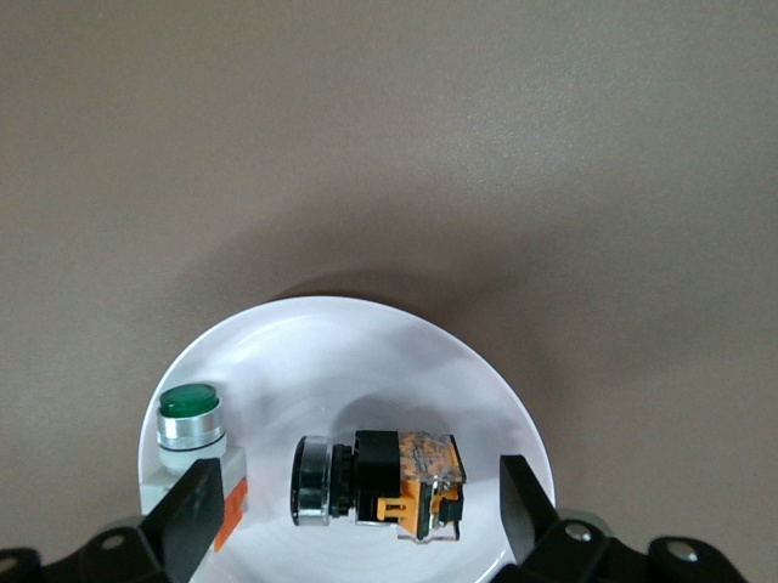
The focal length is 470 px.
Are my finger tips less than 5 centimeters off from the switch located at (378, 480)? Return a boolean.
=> True
